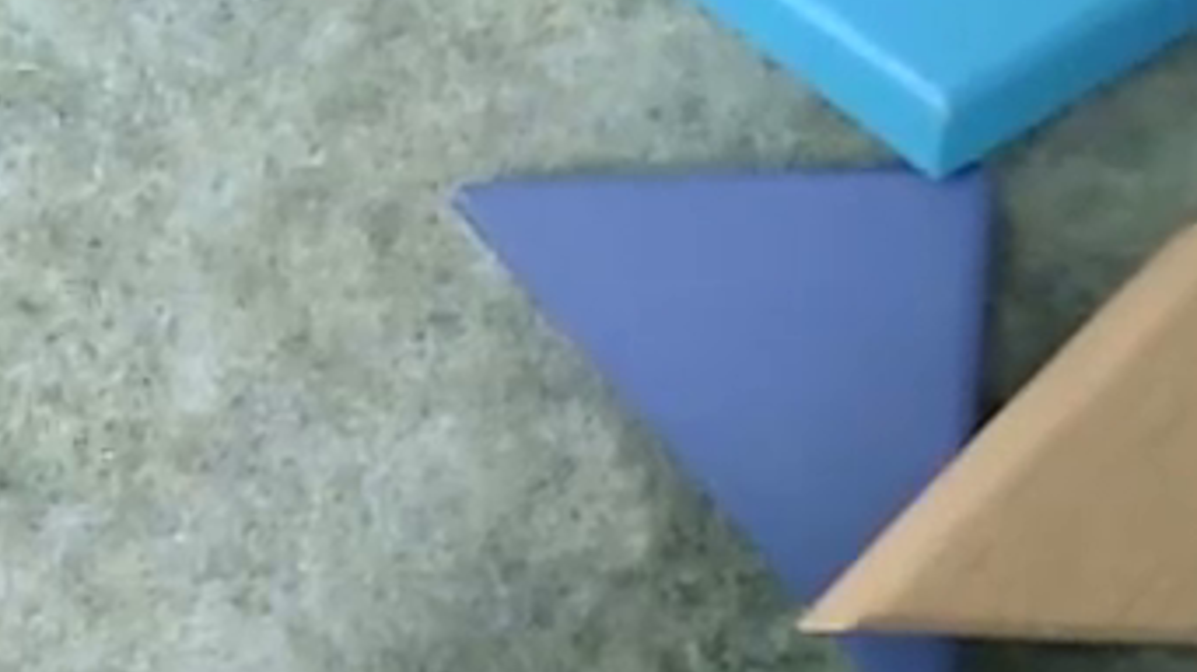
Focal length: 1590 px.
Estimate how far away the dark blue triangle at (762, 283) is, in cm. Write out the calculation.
True size: about 2.7 cm
Edges: (628, 403), (893, 169)
Apparent size = sqrt((893 - 628)^2 + (403 - 169)^2) = 354 px
Distance = focal length * true size / apparent size = 1590 * 2.7 / 354 = 12.1 cm
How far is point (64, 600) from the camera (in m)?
0.146
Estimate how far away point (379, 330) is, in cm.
14.1
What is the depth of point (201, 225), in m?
0.146
